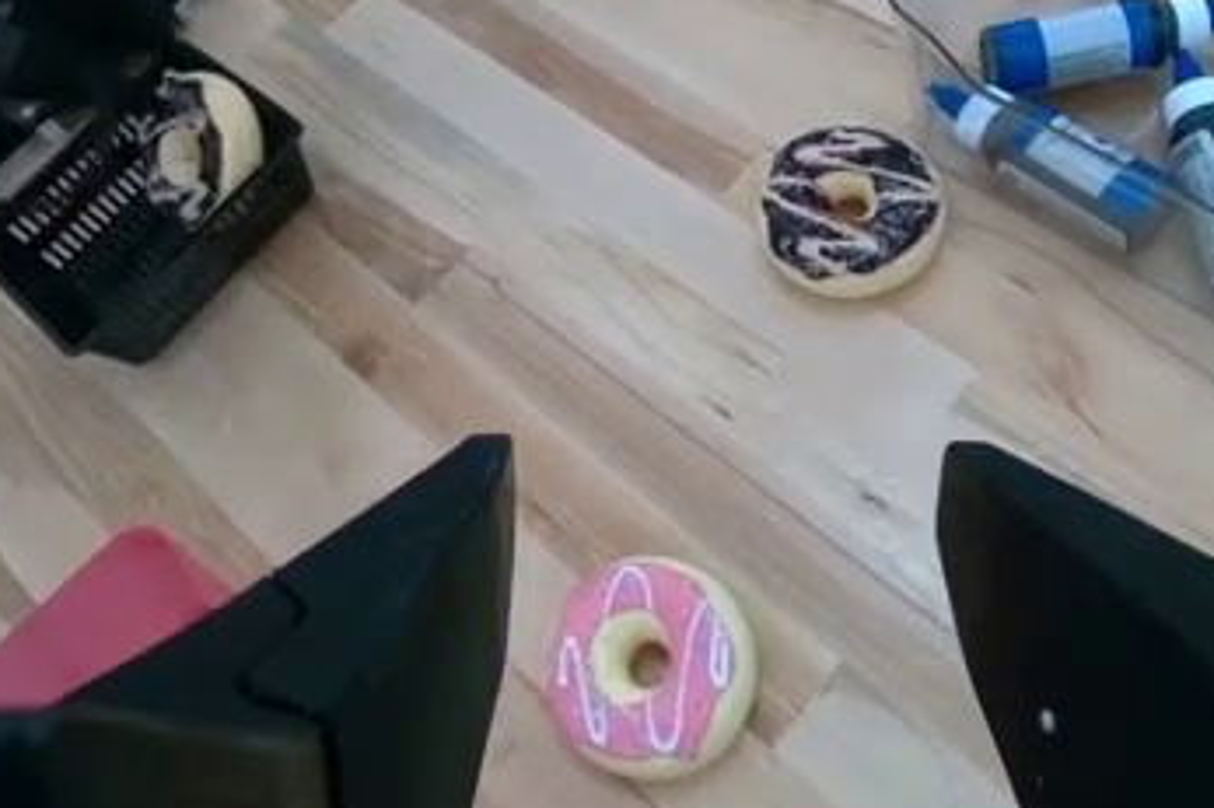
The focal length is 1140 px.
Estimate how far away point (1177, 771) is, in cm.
6.8
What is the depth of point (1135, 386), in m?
0.467
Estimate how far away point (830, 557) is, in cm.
46.2
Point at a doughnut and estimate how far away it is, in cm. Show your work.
Location: (851, 194)
Edges: (760, 211), (946, 211)
Apparent span = 946 - 760 = 186 px
Physical span ~ 8.0 cm
Distance = focal length * physical span / apparent span = 1140 * 8.0 / 186 = 49.0 cm
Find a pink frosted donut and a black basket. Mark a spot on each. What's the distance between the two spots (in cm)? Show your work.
Pink frosted donut: at (648, 690), depth ~ 42.7 cm
Black basket: at (89, 253), depth ~ 61.7 cm
Difference across the image ~ 34.6 cm
Depth difference = 61.7 - 42.7 = 19.0 cm
Total distance = sqrt(difference across the image**2 + depth difference**2) = sqrt(34.6**2 + 19.0**2) = 39.5 cm
